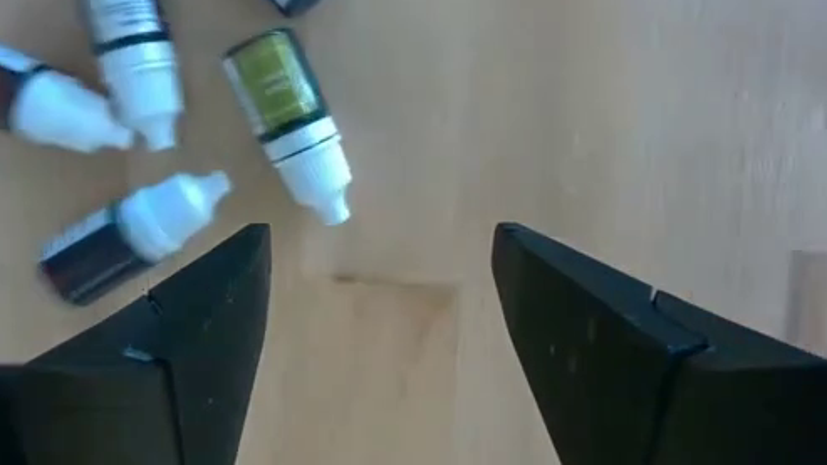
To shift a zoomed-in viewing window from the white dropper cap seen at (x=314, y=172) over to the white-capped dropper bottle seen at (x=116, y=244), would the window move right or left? left
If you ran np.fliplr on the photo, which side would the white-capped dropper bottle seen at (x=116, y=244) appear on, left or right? right
